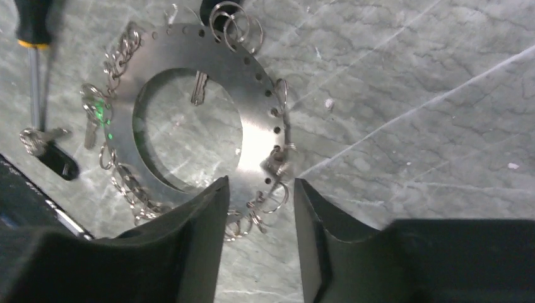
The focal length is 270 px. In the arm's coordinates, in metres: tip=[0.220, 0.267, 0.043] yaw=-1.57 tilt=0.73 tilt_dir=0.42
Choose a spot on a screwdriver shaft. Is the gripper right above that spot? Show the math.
Screwdriver shaft: pixel (38, 121)
Going straight down, the gripper lands at: (280, 169)
Gap right in the picture ≈ -0.220 m
Gap up in the picture ≈ 0.025 m
Picture right, in the arm's axes = (cos(yaw), sin(yaw)) = (cos(-1.57), sin(-1.57)) = (0.001, -1.000)
Picture up, in the arm's axes = (-sin(yaw), cos(yaw)) = (1.000, 0.001)
Move = gap right × picture right + gap up × picture up = -0.220 × (0.001, -1.000) + 0.025 × (1.000, 0.001) = (0.025, 0.220) m
New position = tip + move = (0.220, 0.267) + (0.025, 0.220) = (0.245, 0.487) m
Distance to move = √(0.025² + 0.220²) = 0.221 m
Lined up (within 0.02 m)? 0.221 ≥ 0.02, so no
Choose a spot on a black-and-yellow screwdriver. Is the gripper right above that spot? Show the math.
Black-and-yellow screwdriver: pixel (34, 37)
Going straight down, the gripper lands at: (280, 169)
Gap right in the picture ≈ -0.186 m
Gap up in the picture ≈ 0.089 m
Picture right, in the arm's axes = (cos(yaw), sin(yaw)) = (cos(-1.57), sin(-1.57)) = (0.001, -1.000)
Picture up, in the arm's axes = (-sin(yaw), cos(yaw)) = (1.000, 0.001)
Move = gap right × picture right + gap up × picture up = -0.186 × (0.001, -1.000) + 0.089 × (1.000, 0.001) = (0.089, 0.186) m
New position = tip + move = (0.220, 0.267) + (0.089, 0.186) = (0.309, 0.453) m
Distance to move = √(0.089² + 0.186²) = 0.206 m
Lined up (within 0.02 m)? 0.206 ≥ 0.02, so no
